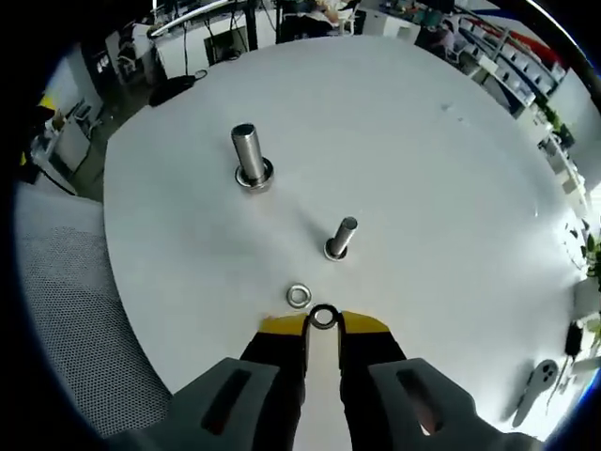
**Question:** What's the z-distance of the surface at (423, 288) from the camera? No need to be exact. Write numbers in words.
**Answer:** fifteen centimetres

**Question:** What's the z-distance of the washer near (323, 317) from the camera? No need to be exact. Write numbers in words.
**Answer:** twelve centimetres

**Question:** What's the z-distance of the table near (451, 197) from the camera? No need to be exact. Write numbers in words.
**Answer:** nineteen centimetres

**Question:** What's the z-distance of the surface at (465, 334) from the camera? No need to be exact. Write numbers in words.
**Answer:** fourteen centimetres

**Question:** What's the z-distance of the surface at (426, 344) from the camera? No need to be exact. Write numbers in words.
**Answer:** thirteen centimetres

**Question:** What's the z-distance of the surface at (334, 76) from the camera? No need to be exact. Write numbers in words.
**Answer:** twenty-eight centimetres

